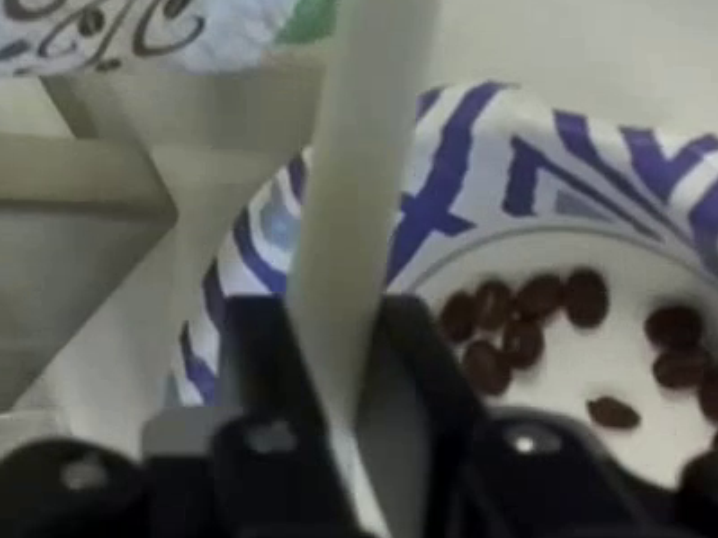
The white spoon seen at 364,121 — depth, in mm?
About 164 millimetres.
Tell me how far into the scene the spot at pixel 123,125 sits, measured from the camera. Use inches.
About 13.5 inches.
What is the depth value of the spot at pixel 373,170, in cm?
About 16.6 centimetres.
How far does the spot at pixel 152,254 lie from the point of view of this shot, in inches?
About 13.3 inches.
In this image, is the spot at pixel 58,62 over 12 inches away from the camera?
No.
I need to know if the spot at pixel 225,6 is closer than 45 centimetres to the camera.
Yes.
